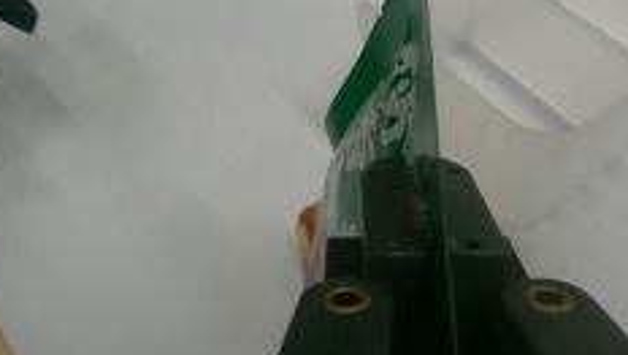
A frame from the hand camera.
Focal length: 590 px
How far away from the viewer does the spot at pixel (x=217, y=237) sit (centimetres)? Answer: about 33 cm
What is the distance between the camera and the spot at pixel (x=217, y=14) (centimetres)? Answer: about 43 cm
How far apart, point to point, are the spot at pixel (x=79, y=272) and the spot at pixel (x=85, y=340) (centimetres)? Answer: about 4 cm
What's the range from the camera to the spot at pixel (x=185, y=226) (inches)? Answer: about 13 in
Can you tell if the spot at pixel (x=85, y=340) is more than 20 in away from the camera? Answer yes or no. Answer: no
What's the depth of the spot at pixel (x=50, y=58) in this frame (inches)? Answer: about 17 in
